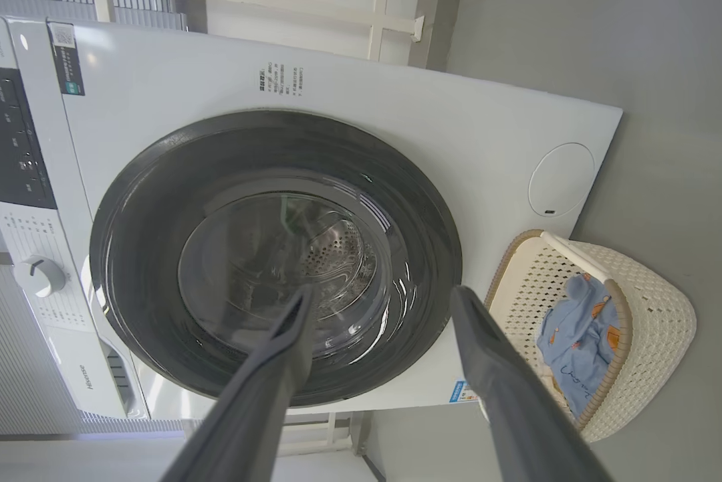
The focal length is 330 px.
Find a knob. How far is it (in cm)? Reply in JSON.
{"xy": [39, 276], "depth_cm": 39.5}
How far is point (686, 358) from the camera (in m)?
0.375
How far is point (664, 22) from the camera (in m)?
0.416
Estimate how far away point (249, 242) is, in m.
0.472
